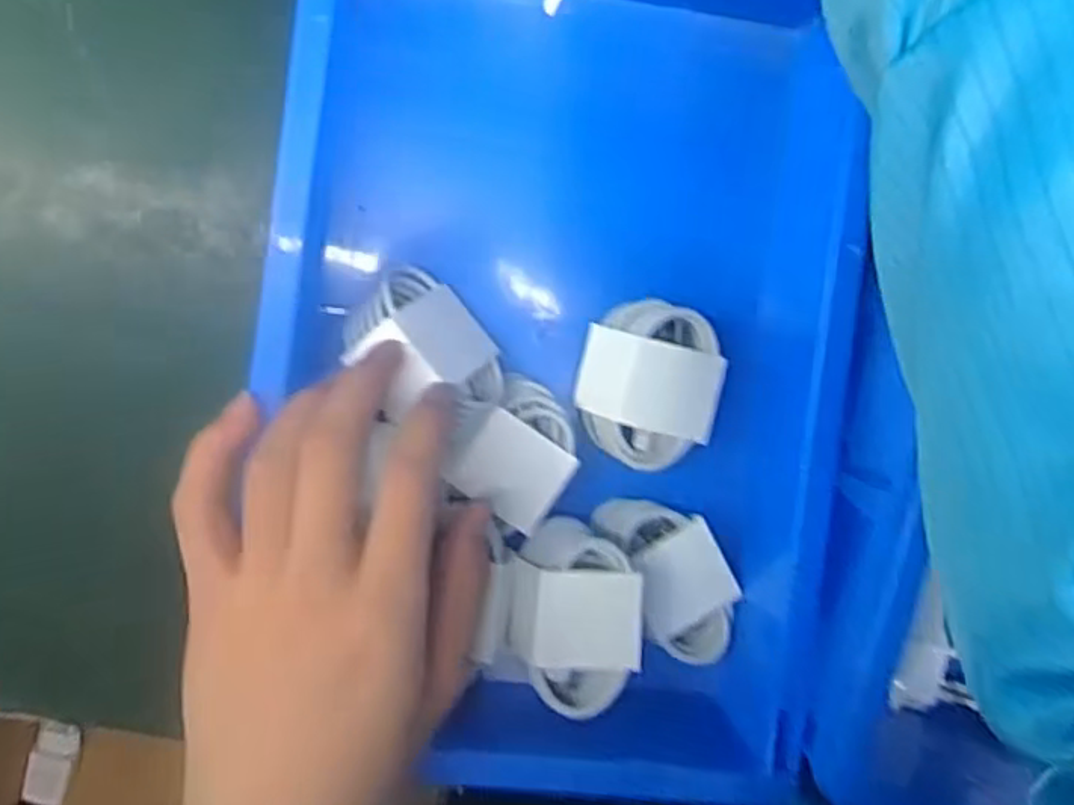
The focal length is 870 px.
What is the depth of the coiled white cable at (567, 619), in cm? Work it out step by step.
Opposite edges: (583, 523), (565, 718)
Physical size ≈ 7.4 cm
Size in the image = √((583 - 565)² + (718 - 523)²) = 196 px
Distance from the camera = focal length · physical size / size in the image = 870 · 7.4 / 196 = 32.8 cm
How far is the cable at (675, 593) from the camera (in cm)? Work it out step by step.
Opposite edges: (629, 498), (712, 664)
Physical size ≈ 7.4 cm
Size in the image = √((712 - 629)² + (664 - 498)²) = 186 px
Distance from the camera = focal length · physical size / size in the image = 870 · 7.4 / 186 = 34.6 cm
